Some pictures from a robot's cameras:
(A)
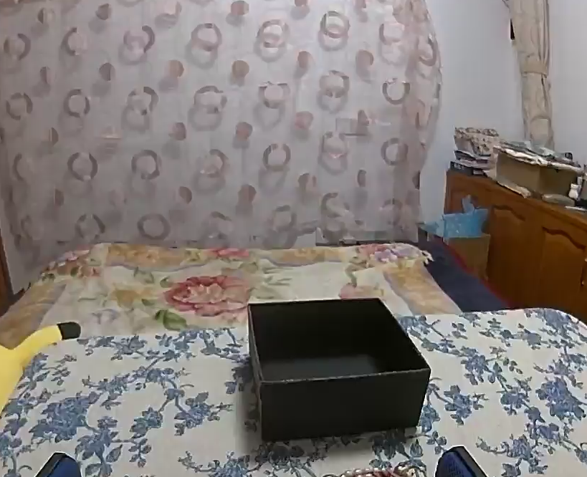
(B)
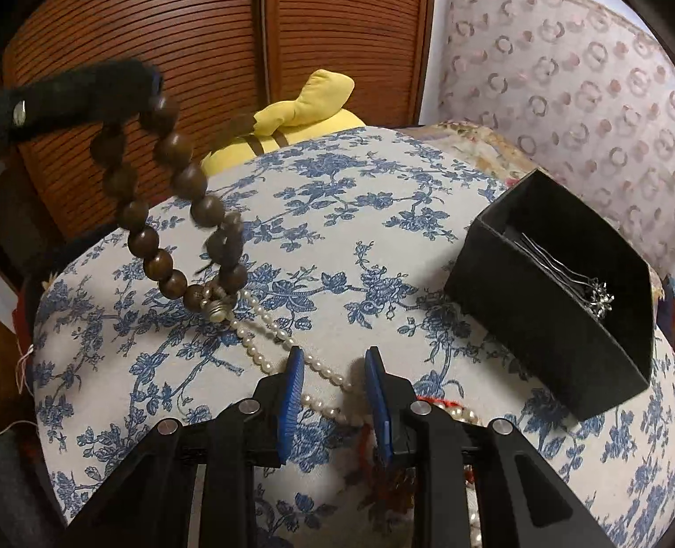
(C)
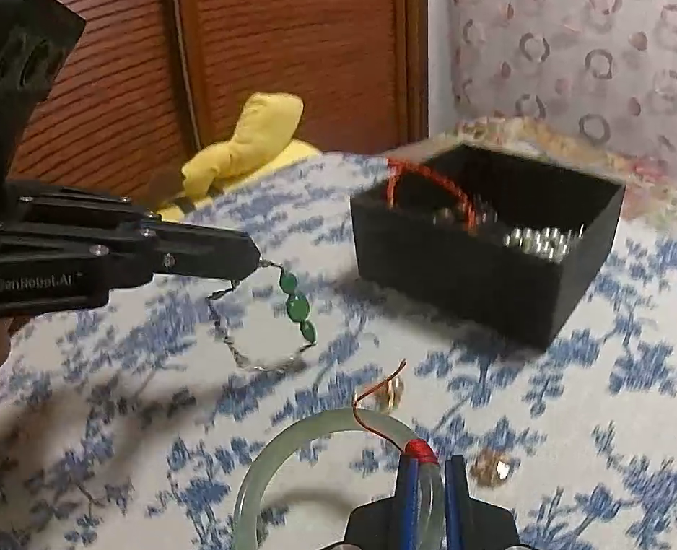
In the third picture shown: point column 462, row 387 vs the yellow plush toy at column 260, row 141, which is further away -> I'd go with the yellow plush toy at column 260, row 141.
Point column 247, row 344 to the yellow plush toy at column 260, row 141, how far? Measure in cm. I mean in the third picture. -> That's roughly 53 cm.
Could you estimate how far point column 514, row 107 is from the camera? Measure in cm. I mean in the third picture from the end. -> Roughly 228 cm from the viewpoint.
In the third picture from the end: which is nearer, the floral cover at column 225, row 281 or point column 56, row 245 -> The floral cover at column 225, row 281 is nearer.
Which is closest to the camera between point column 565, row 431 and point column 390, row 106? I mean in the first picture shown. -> The nearer one is point column 565, row 431.
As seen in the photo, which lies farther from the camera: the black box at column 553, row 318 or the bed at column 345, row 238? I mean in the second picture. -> I think the bed.
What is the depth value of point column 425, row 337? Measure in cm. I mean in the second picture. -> 14 cm or so.
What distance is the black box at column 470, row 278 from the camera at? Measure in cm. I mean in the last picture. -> Maybe 22 cm.
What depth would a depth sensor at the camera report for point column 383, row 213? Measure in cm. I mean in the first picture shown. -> Roughly 239 cm.
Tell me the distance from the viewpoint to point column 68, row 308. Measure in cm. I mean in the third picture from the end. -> 104 cm or so.
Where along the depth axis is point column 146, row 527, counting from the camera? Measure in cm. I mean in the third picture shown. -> I'd estimate 16 cm.
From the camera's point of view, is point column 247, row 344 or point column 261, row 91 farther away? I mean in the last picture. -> Probably point column 261, row 91.
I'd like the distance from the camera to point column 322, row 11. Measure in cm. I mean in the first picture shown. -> Point column 322, row 11 sits about 205 cm away.
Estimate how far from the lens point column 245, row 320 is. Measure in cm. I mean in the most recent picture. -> Estimated at 27 cm.
